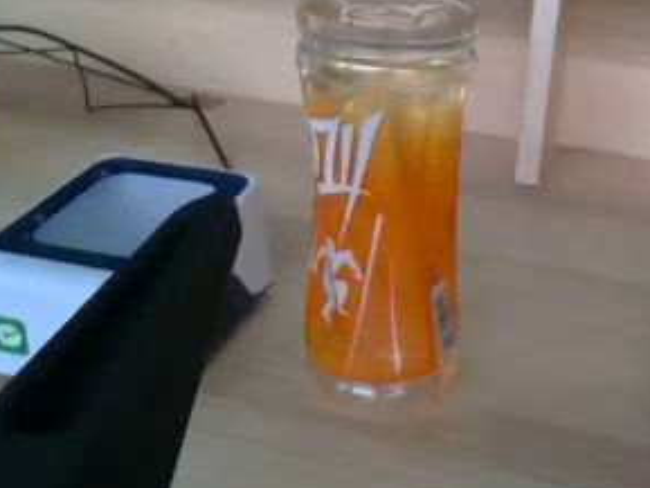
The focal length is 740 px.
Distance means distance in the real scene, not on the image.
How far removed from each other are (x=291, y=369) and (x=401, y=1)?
0.625 ft

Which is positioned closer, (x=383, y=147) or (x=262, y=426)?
(x=383, y=147)

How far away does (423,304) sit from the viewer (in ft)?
1.005

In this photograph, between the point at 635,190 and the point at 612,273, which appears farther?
the point at 635,190

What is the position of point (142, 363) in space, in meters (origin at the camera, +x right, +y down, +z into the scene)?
(-0.020, 0.014, 0.090)

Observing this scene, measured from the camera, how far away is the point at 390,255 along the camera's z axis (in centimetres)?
29.2

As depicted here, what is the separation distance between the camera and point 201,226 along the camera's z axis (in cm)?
11.2

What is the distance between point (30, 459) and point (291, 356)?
303 mm

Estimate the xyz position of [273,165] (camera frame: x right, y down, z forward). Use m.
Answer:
(-0.038, -0.061, 0.592)

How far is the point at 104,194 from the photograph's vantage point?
1.291 ft

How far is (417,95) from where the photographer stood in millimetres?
260

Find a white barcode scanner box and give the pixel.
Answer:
[102,261]

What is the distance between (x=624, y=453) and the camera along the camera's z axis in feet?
0.998

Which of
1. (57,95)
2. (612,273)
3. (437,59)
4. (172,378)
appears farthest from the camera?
(57,95)

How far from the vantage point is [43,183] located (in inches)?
22.62

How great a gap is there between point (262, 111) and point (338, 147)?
0.449 metres

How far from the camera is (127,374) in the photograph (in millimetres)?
88

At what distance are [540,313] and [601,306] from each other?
0.123ft

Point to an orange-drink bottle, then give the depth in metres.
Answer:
(372, 196), 0.281 metres
